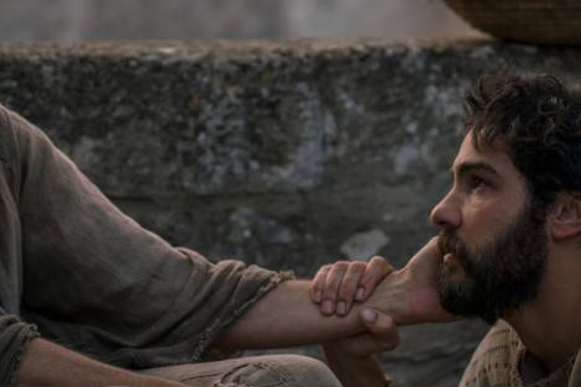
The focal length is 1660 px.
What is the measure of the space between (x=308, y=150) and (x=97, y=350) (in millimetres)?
1106

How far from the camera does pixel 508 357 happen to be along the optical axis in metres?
3.49

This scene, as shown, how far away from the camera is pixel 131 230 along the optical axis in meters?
3.58

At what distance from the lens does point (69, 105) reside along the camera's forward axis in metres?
4.29

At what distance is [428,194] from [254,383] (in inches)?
56.8

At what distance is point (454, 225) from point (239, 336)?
0.58 meters

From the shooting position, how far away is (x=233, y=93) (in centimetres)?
434

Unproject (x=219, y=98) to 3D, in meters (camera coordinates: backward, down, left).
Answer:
(-4.34, -0.25, 0.19)

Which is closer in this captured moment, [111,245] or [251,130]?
[111,245]

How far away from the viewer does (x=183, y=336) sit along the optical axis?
3537 millimetres

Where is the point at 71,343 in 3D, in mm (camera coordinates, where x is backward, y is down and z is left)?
(-3521, 318, 466)

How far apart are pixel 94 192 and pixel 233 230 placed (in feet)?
2.89

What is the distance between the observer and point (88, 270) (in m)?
3.50

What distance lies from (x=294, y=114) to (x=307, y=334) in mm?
955

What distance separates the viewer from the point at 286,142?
14.4 ft

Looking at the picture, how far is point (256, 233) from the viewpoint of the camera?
4450 millimetres

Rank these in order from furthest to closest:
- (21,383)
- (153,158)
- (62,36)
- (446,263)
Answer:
(62,36), (153,158), (446,263), (21,383)

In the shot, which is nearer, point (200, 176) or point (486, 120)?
point (486, 120)

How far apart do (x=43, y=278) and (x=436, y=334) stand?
1.45 m

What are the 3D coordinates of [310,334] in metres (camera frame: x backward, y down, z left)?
(-3.59, 0.30, -0.04)

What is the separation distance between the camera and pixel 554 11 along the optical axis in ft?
14.5

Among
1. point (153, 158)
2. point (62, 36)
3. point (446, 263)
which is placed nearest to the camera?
point (446, 263)
